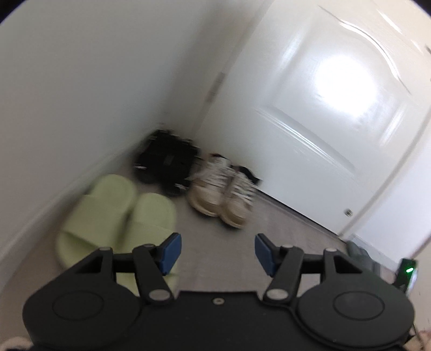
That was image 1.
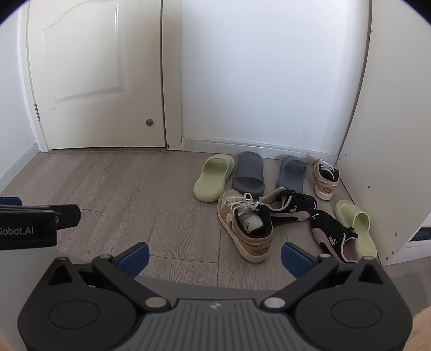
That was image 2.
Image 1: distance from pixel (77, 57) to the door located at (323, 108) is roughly 67.5 centimeters
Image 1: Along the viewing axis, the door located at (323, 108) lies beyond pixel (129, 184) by 14.4 centimeters.
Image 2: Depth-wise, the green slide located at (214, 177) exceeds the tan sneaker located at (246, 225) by 22.6 centimeters.
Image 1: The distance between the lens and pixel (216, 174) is 56.9 centimeters.
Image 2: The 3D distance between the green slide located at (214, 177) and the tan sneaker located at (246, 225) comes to 27.5 centimeters.
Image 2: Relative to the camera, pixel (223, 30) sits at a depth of 52.0 centimeters.
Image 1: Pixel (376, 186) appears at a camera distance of 66.1 centimeters.
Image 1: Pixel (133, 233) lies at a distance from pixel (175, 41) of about 46.4 centimeters.
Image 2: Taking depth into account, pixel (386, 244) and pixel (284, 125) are 59.5 centimeters apart.
